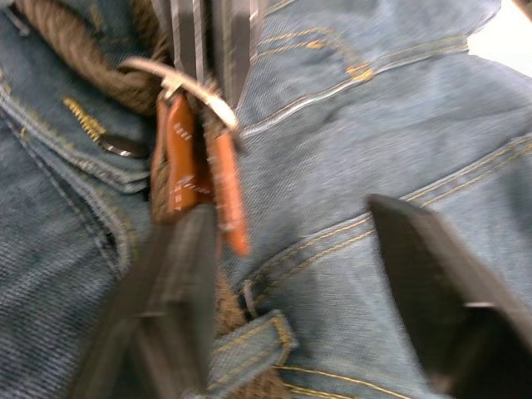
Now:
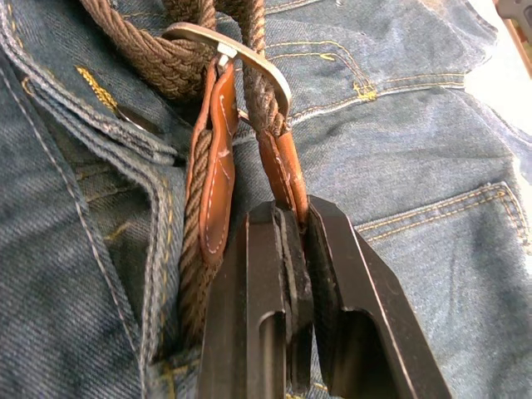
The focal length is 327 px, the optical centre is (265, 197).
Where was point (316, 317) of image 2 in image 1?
on the gripper
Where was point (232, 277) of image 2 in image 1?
on the gripper
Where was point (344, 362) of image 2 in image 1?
on the gripper
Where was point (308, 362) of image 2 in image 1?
on the gripper
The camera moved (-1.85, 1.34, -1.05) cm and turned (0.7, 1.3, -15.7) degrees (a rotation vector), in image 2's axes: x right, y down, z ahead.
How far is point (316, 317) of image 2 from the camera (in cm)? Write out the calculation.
In image 1: it moves with the camera, so can't triangulate
Depth ≈ 6.6 cm
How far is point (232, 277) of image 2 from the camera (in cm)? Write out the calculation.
In image 1: it moves with the camera, so can't triangulate
Depth ≈ 6.3 cm
